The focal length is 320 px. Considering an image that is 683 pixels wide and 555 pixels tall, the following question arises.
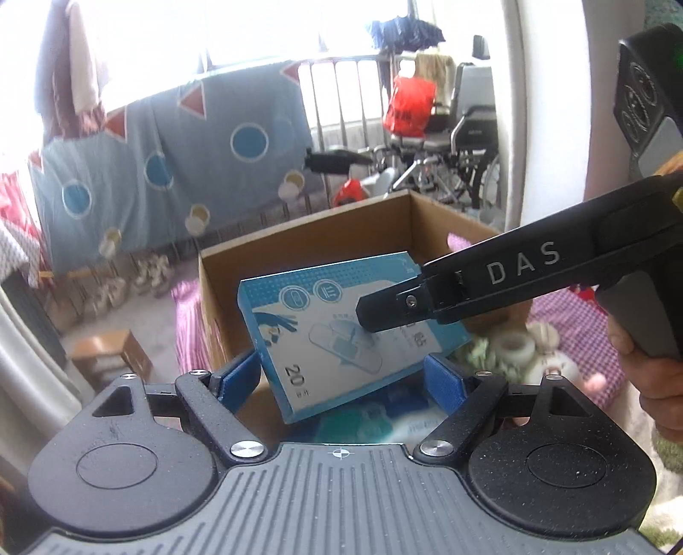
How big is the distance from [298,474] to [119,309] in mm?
1820

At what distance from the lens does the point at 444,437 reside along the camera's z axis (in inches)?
2.51

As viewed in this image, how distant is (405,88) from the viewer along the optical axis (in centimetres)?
122.7

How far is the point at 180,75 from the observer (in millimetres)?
1373

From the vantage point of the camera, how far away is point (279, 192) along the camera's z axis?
176.2 centimetres

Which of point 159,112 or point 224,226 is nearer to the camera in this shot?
point 159,112

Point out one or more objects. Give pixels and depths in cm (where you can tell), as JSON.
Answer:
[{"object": "pale blue pack", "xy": [383, 420]}, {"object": "pink checked cloth", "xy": [588, 324], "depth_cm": 34.5}, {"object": "pink plush toy", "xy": [558, 369]}, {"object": "white tape roll", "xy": [510, 348]}, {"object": "blue sheet", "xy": [171, 170], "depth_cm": 148.0}, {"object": "red bag", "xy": [409, 106], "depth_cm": 126.5}]

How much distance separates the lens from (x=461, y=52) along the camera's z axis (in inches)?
57.30

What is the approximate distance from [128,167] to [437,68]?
1879mm

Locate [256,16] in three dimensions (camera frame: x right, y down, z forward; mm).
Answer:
(-507, -1559, 1343)

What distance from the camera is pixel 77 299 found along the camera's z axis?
1470 mm

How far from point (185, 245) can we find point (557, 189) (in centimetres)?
186.8

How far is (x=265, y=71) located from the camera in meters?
1.384

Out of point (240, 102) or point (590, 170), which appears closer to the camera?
point (590, 170)

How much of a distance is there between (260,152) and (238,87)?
15.36 inches

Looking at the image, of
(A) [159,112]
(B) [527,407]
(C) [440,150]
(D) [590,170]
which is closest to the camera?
(B) [527,407]

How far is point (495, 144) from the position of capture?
1.106 metres

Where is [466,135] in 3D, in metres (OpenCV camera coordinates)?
(0.484, -0.571, 1.097)
